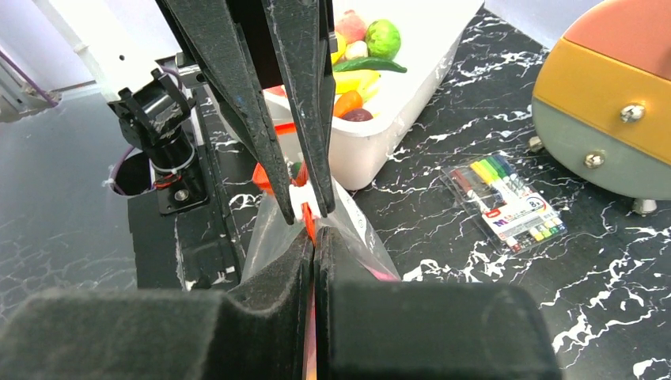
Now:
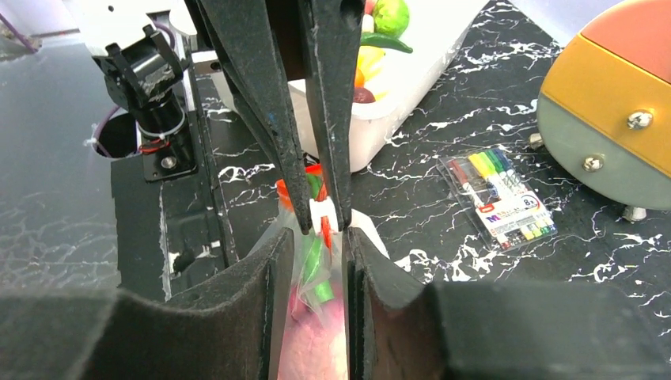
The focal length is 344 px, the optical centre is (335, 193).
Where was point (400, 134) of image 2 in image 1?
[402, 150]
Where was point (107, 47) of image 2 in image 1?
[119, 92]
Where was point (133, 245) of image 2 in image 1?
[151, 276]
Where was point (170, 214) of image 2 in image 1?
[185, 244]
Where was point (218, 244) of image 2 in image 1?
[233, 269]
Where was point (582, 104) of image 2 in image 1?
[575, 103]
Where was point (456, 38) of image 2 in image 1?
[446, 52]
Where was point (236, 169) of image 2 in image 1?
[245, 196]
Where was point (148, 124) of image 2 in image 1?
[160, 161]
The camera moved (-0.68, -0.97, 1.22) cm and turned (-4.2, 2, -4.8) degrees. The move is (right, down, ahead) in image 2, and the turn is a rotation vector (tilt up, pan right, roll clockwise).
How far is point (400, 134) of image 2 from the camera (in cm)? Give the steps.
In image 1: (402, 150)
Lens distortion: small
Without the rotation = (402, 150) rotated by (4.2, -2, 4.8) degrees = (395, 130)
Shift in x = 395 - 400 = -5 px, too small to triangulate
Estimated depth: about 52.3 cm
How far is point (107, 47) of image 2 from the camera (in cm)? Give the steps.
In image 1: (119, 92)
Lens distortion: small
Without the rotation = (119, 92) rotated by (4.2, -2, 4.8) degrees = (107, 42)
Shift in y = 42 - 47 = -5 px, too small to triangulate
Estimated depth: about 36.1 cm
